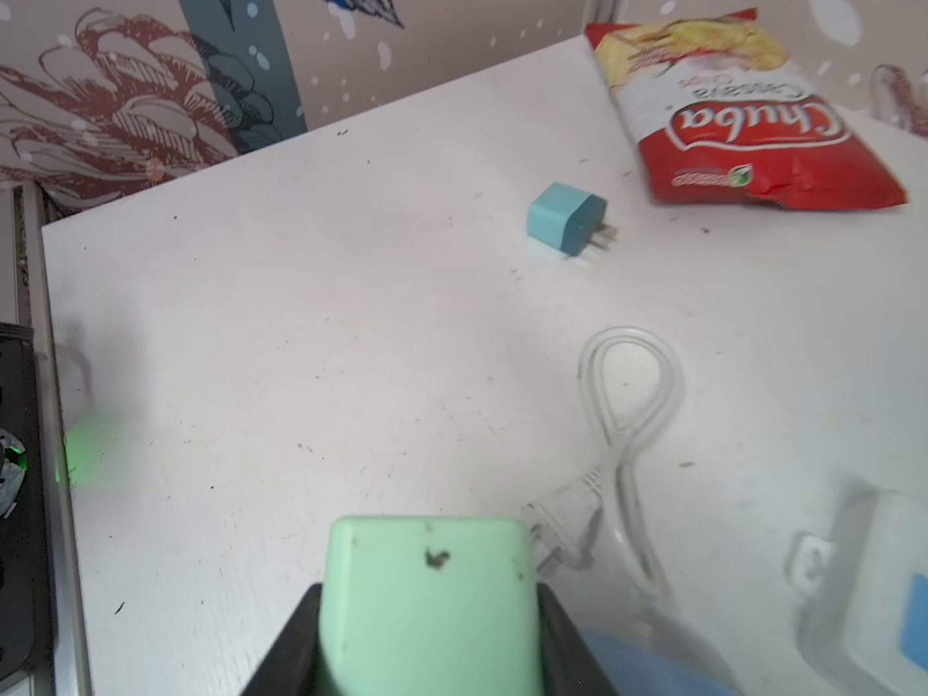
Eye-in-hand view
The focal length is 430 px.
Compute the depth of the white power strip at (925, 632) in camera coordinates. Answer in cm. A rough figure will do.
16cm
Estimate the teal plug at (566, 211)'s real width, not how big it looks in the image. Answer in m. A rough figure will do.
0.04m
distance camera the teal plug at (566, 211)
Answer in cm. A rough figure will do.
31cm
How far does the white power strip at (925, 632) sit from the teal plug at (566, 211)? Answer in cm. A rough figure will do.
26cm
